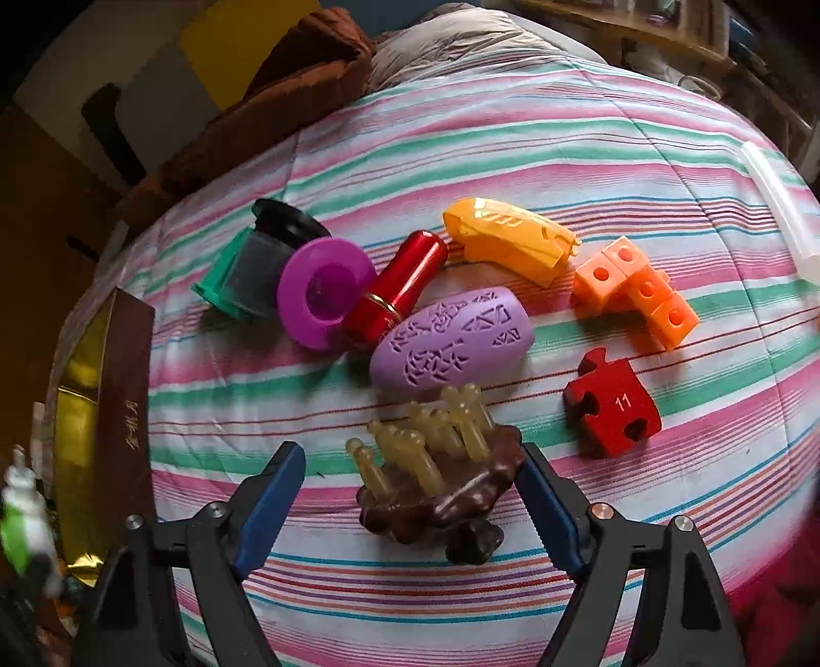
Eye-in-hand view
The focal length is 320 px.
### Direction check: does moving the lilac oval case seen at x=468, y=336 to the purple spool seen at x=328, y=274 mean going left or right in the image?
left

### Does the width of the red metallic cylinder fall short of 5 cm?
yes

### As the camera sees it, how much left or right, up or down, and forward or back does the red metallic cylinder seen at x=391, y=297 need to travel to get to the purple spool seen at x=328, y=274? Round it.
left 3 cm, up 1 cm and forward 1 cm

